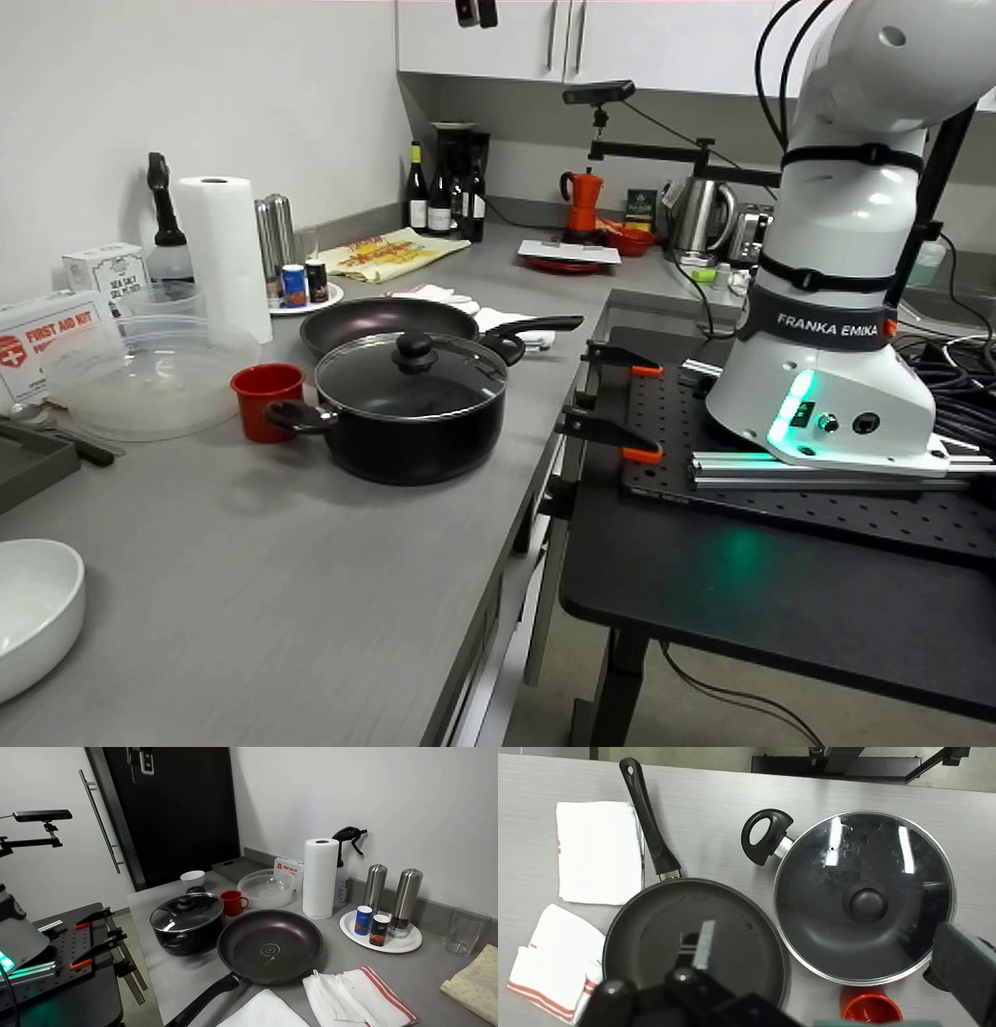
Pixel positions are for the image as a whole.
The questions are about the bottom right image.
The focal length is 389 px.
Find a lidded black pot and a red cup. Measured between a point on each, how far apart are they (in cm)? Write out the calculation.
Lidded black pot: at (864, 859), depth ≈ 56.5 cm
Red cup: at (871, 1007), depth ≈ 63.5 cm
Gap in the image plane ≈ 23.9 cm
Depth gap = 63.5 − 56.5 = 7.0 cm
Total distance = √(gap in the image plane² + depth gap²) = √(23.9² + 7.0²) = 24.9 cm
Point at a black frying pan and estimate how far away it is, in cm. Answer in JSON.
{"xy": [747, 933], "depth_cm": 67.7}
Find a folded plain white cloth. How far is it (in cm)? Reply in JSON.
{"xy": [598, 853], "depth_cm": 69.1}
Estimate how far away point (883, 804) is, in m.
0.612
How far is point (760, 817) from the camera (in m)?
0.538
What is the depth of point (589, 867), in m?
0.694
